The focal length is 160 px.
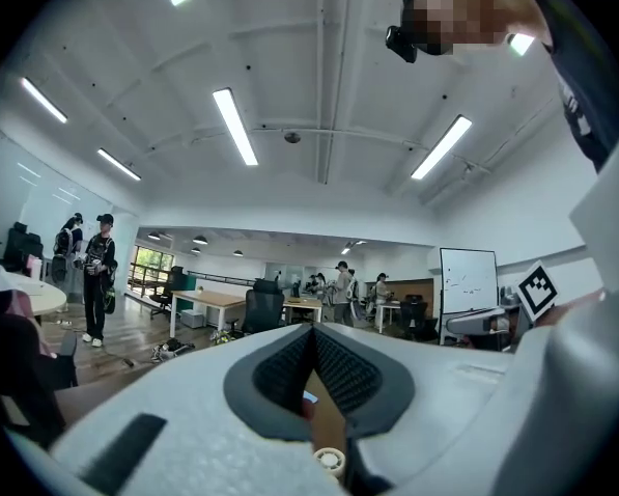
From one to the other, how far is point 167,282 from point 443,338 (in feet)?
17.96

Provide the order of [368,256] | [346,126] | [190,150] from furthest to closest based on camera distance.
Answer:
[368,256], [190,150], [346,126]

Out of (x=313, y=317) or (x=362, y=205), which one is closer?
(x=362, y=205)

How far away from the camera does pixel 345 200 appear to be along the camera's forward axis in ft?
10.68

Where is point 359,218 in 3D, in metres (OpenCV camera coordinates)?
(1.038, -0.618, 3.151)

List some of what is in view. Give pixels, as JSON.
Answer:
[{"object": "fan", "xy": [331, 461]}]

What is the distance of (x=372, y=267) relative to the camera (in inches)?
210.66

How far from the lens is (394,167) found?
2676mm

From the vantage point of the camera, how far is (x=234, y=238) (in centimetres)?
513.5

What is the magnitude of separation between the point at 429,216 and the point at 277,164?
3.72 metres

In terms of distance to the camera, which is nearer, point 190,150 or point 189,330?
point 189,330

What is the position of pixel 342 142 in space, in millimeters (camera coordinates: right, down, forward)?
(551, -1752, 2284)

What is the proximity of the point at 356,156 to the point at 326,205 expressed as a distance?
1.15 m

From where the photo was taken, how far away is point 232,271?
5.04m

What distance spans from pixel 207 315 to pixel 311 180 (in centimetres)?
362.8

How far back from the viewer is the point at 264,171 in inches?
134.36

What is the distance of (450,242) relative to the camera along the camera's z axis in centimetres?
270.1

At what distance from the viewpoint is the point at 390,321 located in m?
4.13
